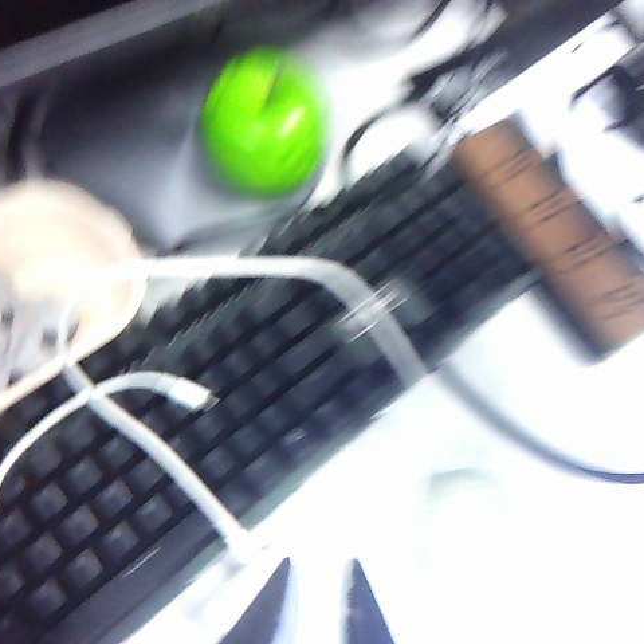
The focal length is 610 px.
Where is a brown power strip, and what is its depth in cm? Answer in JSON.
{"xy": [612, 302], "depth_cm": 41.6}
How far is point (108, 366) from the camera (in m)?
0.333
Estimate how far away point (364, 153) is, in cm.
47.6
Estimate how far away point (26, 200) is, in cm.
36.0
